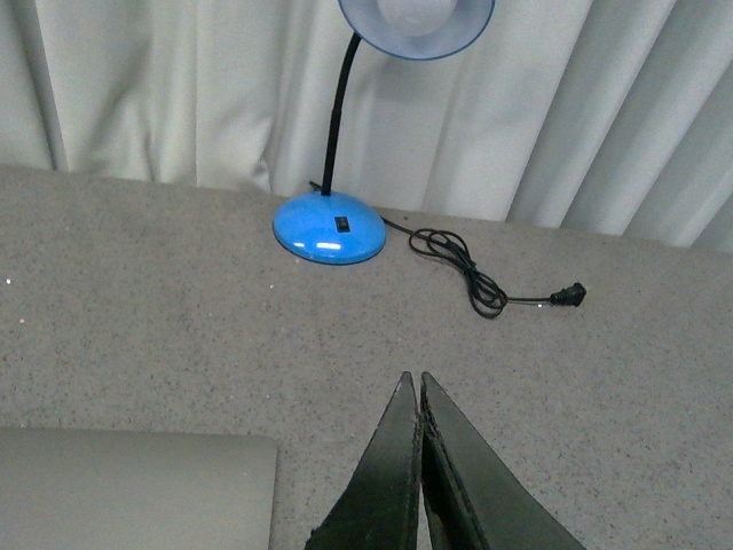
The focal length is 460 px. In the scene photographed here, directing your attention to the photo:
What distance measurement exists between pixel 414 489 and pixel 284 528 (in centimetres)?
26.7

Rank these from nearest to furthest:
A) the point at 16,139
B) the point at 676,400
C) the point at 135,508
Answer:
1. the point at 135,508
2. the point at 676,400
3. the point at 16,139

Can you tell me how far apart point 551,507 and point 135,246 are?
46.1cm

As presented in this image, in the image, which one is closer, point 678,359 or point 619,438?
point 619,438

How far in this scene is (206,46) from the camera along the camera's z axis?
0.473m

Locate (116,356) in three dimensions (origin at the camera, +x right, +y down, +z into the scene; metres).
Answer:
(-0.207, 0.063, 0.374)

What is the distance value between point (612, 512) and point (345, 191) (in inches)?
17.99

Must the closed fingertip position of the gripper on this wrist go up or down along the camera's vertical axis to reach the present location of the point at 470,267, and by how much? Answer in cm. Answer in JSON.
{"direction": "up", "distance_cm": 3.8}

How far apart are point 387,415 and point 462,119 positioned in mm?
564

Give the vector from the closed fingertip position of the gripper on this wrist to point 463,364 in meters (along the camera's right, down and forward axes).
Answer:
(0.083, 0.057, 0.332)

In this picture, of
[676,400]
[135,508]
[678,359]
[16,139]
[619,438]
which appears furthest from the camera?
[16,139]

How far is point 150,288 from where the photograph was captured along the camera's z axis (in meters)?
0.442

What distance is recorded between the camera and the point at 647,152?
612 millimetres

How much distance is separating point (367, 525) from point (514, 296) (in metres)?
0.500

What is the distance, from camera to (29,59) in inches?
20.00

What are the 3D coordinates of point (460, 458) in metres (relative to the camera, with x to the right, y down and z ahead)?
(0.015, 0.028, 0.073)

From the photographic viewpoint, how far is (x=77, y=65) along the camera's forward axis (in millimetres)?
492

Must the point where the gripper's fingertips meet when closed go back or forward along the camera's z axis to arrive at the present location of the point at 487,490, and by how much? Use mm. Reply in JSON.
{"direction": "back", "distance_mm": 34}

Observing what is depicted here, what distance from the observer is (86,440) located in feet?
1.008

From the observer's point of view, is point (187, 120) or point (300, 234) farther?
point (187, 120)

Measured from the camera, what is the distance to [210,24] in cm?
45.9

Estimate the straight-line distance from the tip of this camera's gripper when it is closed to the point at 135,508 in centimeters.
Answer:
26.1

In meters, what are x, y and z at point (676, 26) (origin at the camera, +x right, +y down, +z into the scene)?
(0.365, -0.301, 0.535)

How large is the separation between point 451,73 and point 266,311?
35.6 centimetres

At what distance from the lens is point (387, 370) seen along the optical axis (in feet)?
1.348

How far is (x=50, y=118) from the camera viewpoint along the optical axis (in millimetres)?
548

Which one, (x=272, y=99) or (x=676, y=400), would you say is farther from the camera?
(x=272, y=99)
